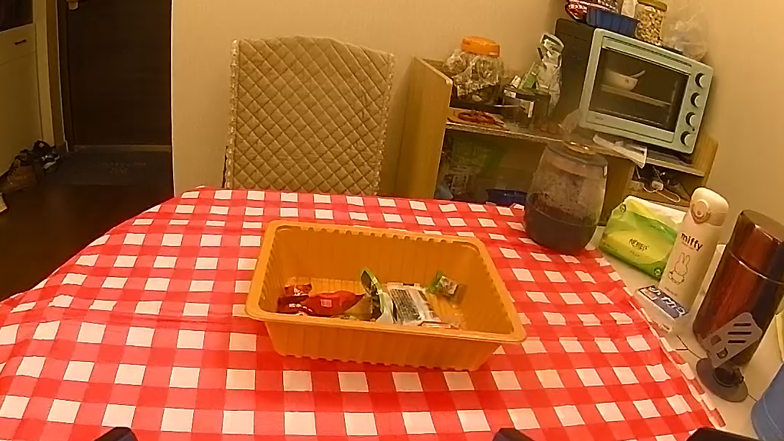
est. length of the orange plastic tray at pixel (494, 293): 28.1 cm
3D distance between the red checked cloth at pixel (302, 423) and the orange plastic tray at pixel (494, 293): 26.1 cm
